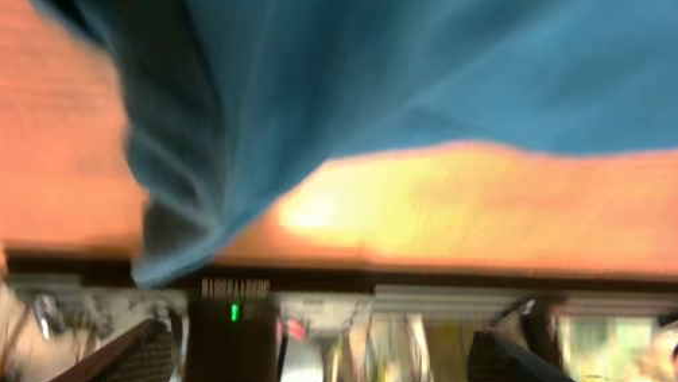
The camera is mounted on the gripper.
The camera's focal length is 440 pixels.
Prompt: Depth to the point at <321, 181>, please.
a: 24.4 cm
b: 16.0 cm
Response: a: 24.4 cm

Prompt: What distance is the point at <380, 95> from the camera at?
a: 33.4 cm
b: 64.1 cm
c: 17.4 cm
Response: c: 17.4 cm

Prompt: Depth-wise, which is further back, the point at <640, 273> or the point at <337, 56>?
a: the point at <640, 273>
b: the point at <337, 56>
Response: a: the point at <640, 273>

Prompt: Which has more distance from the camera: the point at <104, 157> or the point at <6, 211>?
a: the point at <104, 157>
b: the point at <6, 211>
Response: b: the point at <6, 211>

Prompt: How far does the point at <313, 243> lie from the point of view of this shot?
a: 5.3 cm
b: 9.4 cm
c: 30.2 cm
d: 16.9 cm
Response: c: 30.2 cm

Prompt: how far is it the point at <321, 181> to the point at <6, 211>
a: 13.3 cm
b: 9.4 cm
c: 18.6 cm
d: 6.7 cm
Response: c: 18.6 cm

